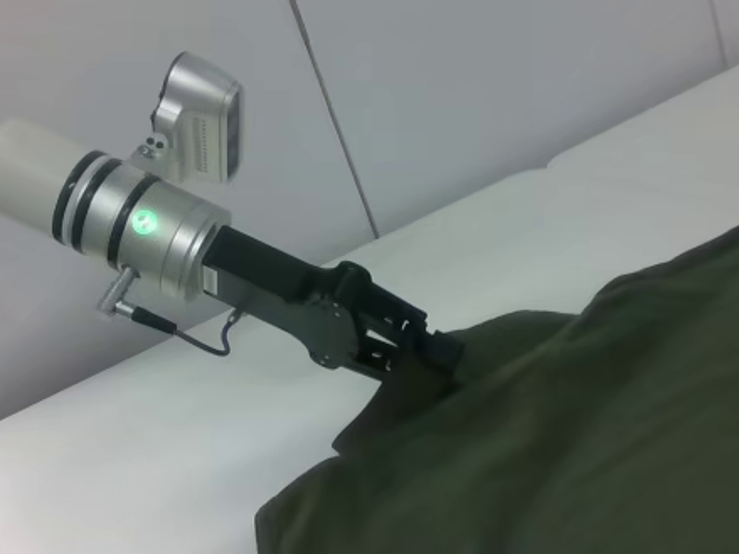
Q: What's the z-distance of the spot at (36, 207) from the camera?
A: About 55.7cm.
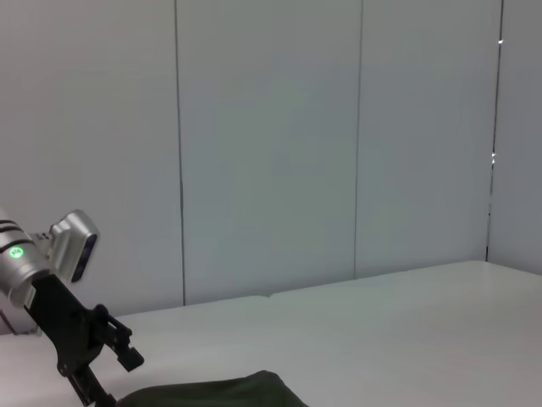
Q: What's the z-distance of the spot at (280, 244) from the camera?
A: About 103.7cm.
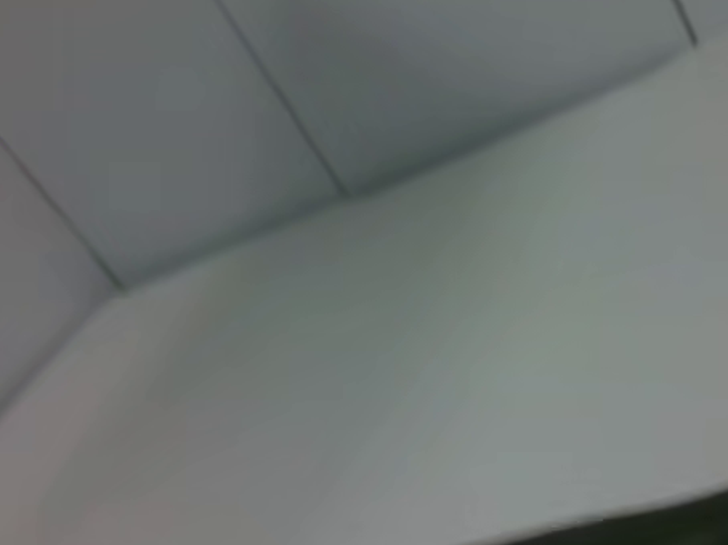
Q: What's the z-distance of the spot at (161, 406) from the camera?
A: About 85.8cm.
